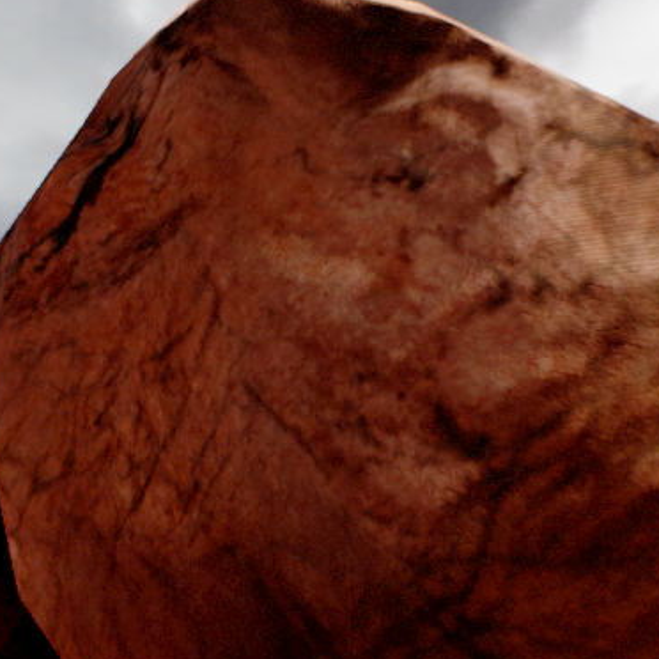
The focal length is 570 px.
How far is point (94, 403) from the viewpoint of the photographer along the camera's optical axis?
622cm

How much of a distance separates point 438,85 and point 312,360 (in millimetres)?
2616

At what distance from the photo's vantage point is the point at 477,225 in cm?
453

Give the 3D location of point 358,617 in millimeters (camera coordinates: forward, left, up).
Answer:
(4067, -185, -2032)

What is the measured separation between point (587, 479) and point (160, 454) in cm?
368

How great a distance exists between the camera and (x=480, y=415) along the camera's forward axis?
4.07 meters

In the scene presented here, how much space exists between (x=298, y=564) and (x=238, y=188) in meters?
3.54

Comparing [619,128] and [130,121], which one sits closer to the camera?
[619,128]

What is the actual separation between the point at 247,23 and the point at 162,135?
5.12 ft

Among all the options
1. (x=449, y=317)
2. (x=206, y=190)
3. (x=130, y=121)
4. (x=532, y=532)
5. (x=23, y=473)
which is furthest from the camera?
(x=130, y=121)

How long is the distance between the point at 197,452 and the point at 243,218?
228 cm

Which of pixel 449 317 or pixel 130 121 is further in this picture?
pixel 130 121

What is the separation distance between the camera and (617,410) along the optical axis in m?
3.95

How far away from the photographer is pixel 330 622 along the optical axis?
4.20 meters

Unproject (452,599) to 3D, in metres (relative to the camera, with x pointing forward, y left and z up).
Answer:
(3.80, -0.77, -1.75)

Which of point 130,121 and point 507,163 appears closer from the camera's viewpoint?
point 507,163

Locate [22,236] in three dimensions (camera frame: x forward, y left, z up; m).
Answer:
(7.58, 4.39, 1.33)

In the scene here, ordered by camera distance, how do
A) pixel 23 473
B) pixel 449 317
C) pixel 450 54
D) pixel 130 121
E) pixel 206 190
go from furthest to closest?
pixel 130 121
pixel 23 473
pixel 206 190
pixel 450 54
pixel 449 317

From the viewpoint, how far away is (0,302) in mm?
7589

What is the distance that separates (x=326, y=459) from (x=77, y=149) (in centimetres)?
608

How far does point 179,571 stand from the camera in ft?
16.8

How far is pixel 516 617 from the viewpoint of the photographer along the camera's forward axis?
12.5ft

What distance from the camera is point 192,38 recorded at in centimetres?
661
